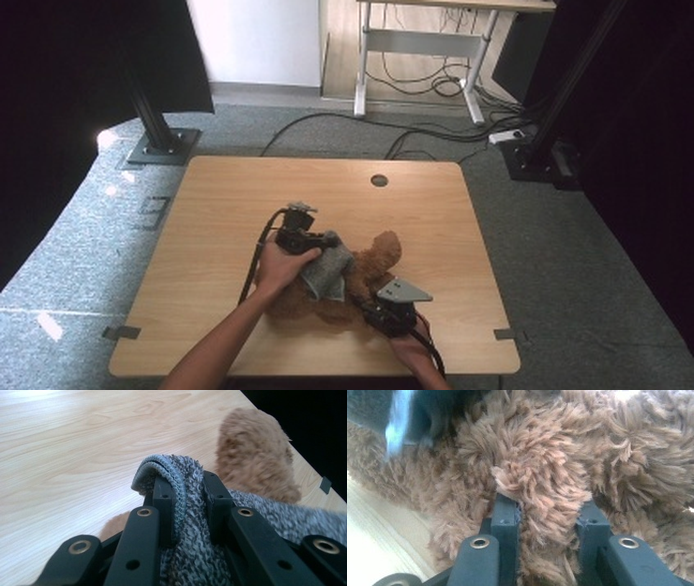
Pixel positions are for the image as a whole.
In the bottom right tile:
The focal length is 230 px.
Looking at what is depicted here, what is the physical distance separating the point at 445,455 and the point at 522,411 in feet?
0.16

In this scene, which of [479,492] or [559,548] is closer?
[559,548]

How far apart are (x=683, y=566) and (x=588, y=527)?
0.05 m

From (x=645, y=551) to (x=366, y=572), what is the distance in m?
0.19

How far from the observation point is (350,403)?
0.10 m

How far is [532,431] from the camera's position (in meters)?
0.09

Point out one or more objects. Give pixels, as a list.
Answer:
- grey garment (417,396)

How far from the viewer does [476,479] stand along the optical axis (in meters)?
0.10

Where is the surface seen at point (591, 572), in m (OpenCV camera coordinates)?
(0.024, 0.029, 0.079)

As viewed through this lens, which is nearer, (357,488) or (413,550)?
(413,550)

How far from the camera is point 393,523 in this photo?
201mm

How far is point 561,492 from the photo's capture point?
8.5 cm

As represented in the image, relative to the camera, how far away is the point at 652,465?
3.47 inches

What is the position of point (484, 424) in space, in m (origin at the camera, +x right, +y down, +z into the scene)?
(-0.015, -0.026, 0.098)

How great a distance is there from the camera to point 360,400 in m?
0.10

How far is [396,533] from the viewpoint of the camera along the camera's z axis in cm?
19.4

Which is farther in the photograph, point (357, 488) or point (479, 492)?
point (357, 488)

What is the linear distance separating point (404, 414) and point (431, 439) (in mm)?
26
